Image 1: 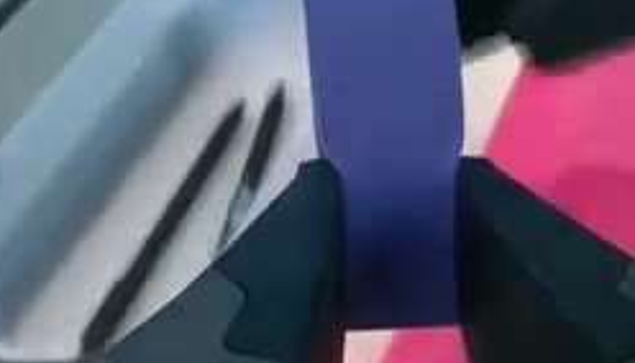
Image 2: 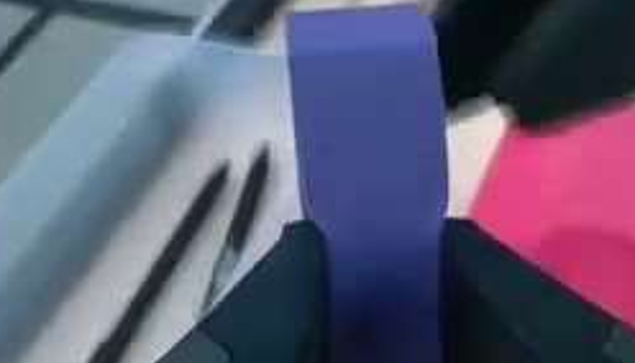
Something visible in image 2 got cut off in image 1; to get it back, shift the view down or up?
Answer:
Up
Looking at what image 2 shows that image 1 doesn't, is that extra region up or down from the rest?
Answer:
Up
